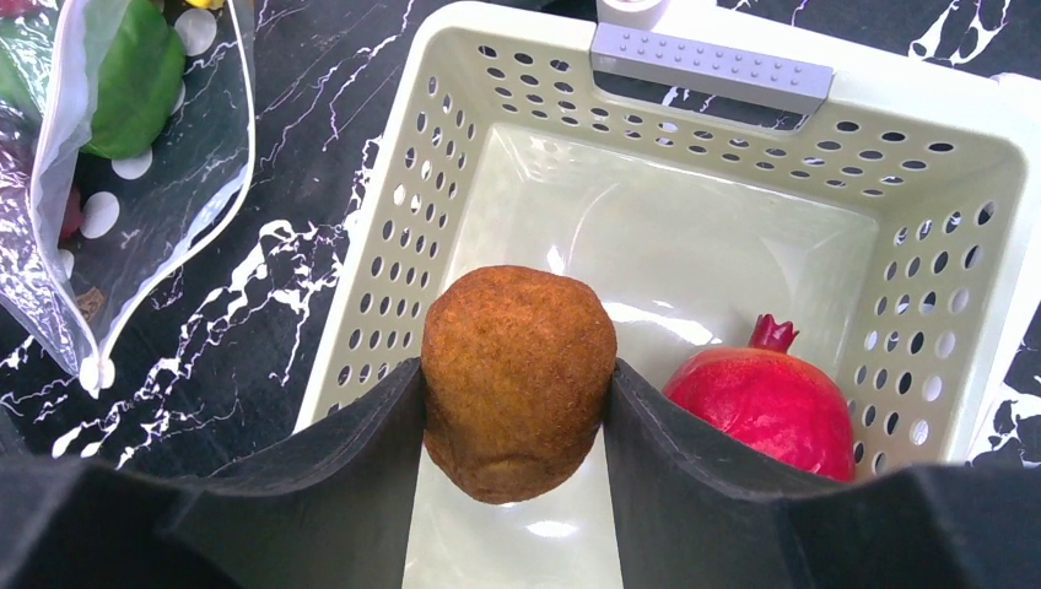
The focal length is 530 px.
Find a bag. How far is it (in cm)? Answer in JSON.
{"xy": [74, 247], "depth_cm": 31.9}
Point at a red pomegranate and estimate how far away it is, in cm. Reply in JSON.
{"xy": [761, 405], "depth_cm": 18.0}
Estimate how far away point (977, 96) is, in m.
0.162
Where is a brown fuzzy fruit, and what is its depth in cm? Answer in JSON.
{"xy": [518, 356], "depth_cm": 12.6}
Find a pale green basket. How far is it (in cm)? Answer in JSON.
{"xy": [711, 66], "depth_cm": 17.7}
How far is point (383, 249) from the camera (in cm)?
20.9
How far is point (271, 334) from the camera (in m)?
0.292
